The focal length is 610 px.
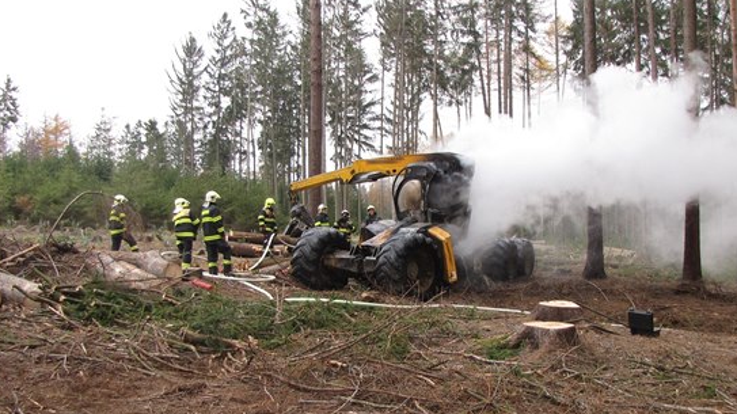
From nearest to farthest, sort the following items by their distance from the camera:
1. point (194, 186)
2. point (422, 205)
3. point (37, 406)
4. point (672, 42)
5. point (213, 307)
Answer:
point (37, 406) < point (213, 307) < point (422, 205) < point (672, 42) < point (194, 186)

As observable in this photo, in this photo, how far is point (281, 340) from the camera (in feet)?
21.6

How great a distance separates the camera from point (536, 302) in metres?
10.7

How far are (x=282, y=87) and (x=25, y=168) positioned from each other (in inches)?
754

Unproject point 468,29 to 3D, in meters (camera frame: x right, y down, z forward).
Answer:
(5.23, -9.24, 31.30)

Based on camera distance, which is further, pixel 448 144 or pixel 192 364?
pixel 448 144

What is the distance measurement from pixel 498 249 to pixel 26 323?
913 centimetres

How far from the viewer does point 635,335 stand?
7.08 metres

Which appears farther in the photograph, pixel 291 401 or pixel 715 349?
pixel 715 349

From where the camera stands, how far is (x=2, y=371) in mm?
5421

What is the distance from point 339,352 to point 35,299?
3.98 m

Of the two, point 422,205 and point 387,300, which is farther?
point 422,205

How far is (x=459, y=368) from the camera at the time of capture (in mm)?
5690

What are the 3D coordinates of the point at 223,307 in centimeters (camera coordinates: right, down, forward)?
(-179, 124, 754)

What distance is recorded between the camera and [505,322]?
7.96 metres

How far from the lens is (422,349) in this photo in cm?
634

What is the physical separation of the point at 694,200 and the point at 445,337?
767cm

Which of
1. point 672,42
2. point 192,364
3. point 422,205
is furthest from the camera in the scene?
point 672,42

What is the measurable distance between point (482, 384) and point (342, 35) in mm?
32826

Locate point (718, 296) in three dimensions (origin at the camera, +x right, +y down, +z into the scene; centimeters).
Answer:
(686, 176, 1166)

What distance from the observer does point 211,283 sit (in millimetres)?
9849

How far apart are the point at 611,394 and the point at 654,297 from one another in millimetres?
7391

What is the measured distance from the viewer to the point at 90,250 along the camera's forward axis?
1066 centimetres
